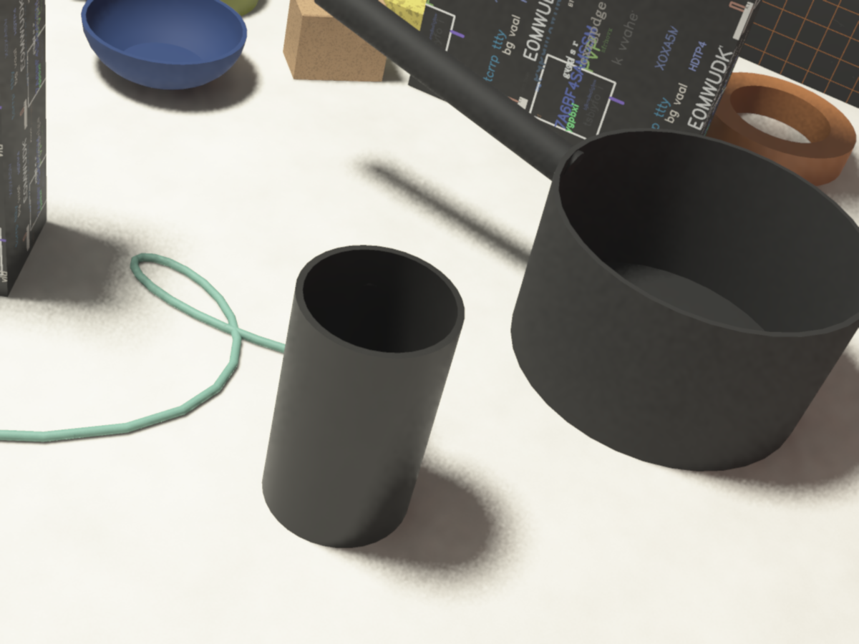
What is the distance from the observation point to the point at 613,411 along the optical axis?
57.6cm

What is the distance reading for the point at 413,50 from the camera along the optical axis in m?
0.630

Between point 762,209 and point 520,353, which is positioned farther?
point 762,209

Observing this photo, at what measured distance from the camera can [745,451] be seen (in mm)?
589

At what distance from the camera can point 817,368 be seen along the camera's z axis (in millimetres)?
562

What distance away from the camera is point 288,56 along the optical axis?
80.3cm

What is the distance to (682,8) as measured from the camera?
27.85 inches

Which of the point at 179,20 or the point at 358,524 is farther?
the point at 179,20

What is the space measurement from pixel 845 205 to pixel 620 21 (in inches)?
8.77

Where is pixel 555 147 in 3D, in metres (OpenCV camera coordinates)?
(0.066, -0.092, 0.614)

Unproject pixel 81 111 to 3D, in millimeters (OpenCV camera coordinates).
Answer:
(-212, -129, 716)

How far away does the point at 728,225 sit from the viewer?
67.9 cm

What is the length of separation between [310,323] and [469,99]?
22.7cm

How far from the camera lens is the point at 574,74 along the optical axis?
761 mm

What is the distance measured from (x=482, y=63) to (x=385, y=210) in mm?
148

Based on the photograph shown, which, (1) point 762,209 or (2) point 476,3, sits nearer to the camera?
(1) point 762,209

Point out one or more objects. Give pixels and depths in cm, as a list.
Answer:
- bowl (164, 39): 78.9 cm

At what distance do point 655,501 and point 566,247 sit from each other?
5.13 inches
